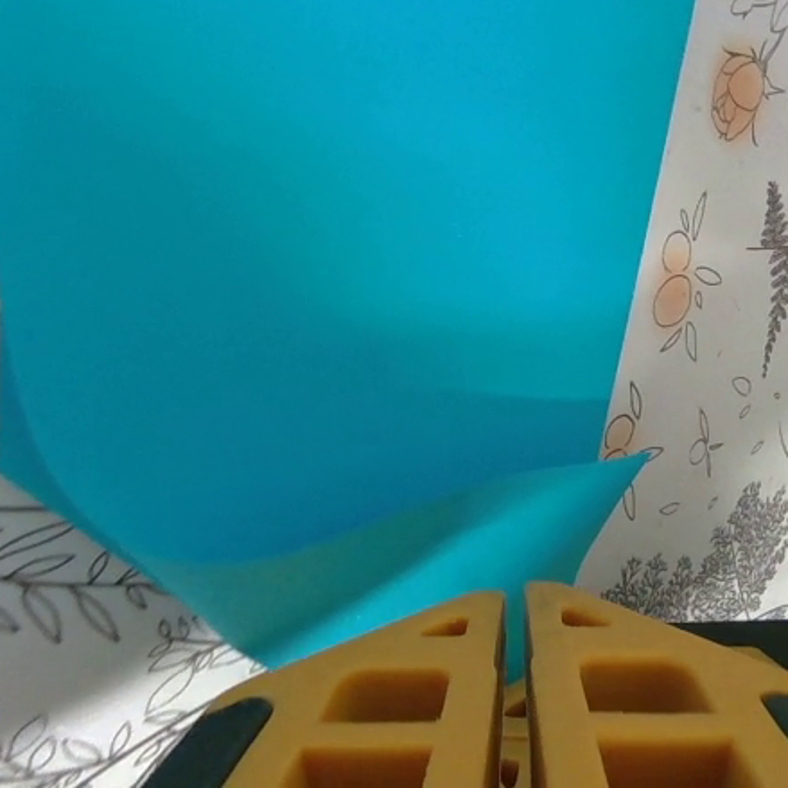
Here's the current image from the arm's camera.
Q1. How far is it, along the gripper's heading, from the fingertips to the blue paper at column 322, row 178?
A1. 0.021 metres

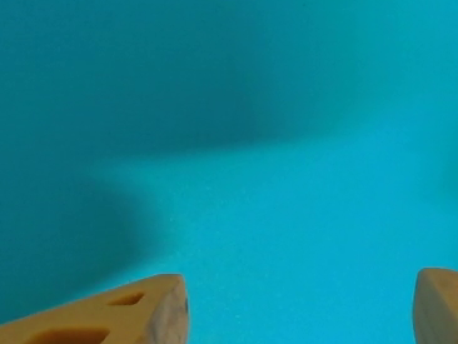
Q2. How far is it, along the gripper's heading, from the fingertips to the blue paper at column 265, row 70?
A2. 0.029 metres

